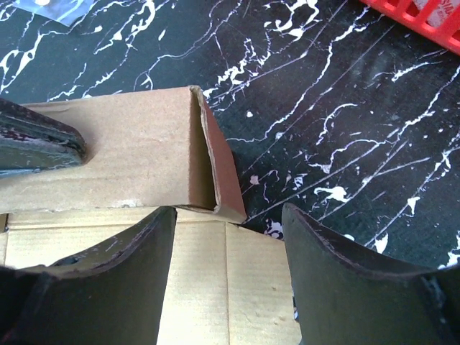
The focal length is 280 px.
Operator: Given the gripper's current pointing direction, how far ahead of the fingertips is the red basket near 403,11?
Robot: 114 mm
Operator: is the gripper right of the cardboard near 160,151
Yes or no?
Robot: yes
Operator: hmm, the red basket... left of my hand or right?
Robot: right
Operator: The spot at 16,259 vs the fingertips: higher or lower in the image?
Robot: lower
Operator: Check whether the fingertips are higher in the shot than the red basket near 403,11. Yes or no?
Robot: no
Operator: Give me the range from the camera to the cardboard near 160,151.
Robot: 112 mm
